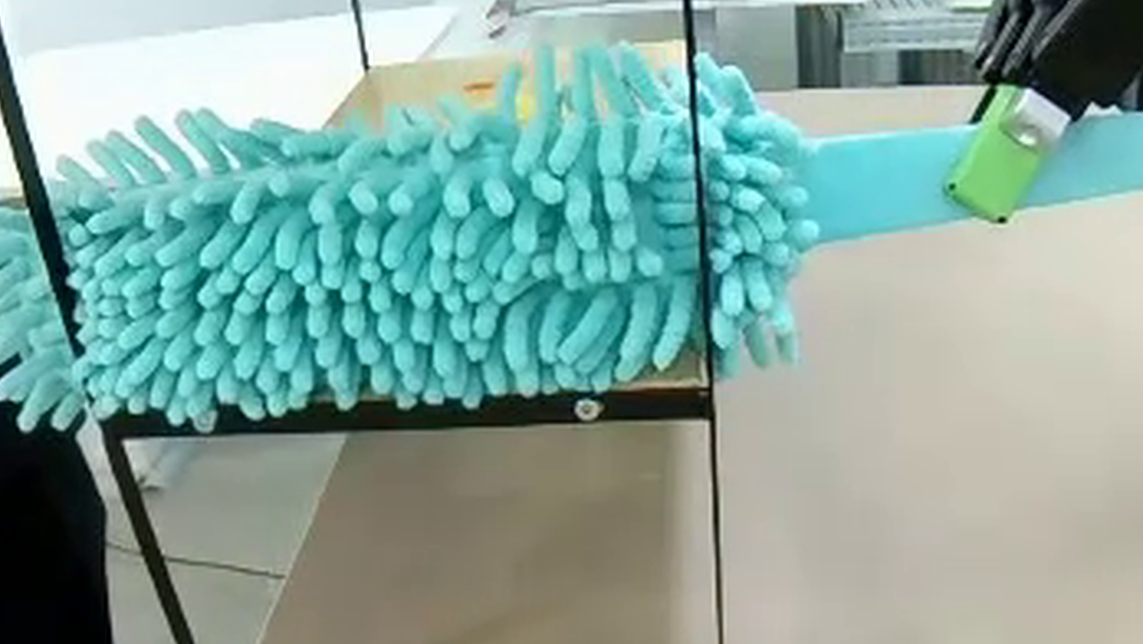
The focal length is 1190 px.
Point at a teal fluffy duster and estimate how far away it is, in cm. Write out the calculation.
Position in the image: (415, 254)
Edges: (365, 124), (414, 409)
Span in the image = sqrt((414 - 365)**2 + (409 - 124)**2) = 289 px
Physical span ~ 8.7 cm
Depth = focal length * physical span / span in the image = 1190 * 8.7 / 289 = 35.8 cm
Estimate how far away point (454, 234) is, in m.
0.34
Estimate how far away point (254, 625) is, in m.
1.77
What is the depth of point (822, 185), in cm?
34.6
